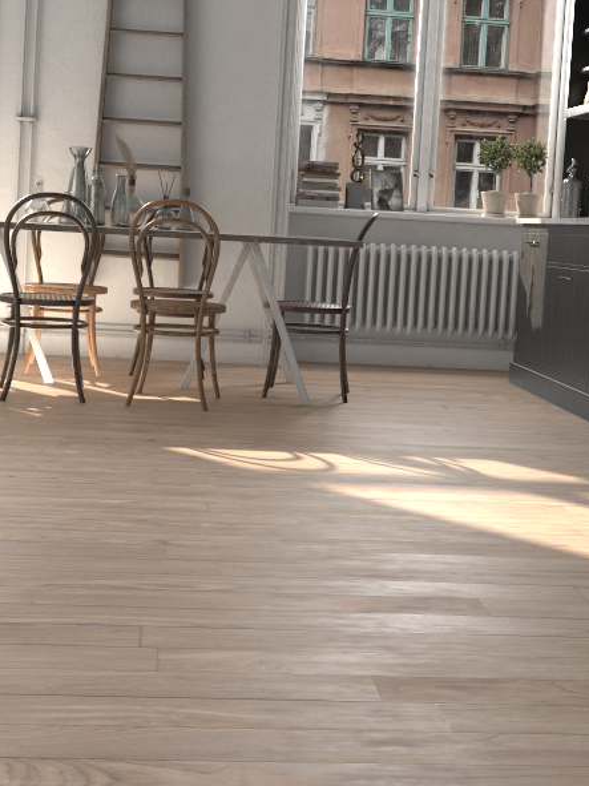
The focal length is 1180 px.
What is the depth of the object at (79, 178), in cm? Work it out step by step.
Edge pixels: (79, 145), (77, 200)
Real size ~ 27.5 cm
Apparent size = sqrt((79 - 77)**2 + (200 - 145)**2) = 55 px
Distance = focal length * real size / apparent size = 1180 * 27.5 / 55 = 590.0 cm
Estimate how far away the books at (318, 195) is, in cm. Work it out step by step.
Edge pixels: (296, 195), (340, 196)
Real size ~ 26.9 cm
Apparent size = sqrt((340 - 296)**2 + (196 - 195)**2) = 44 px
Distance = focal length * real size / apparent size = 1180 * 26.9 / 44 = 721.4 cm
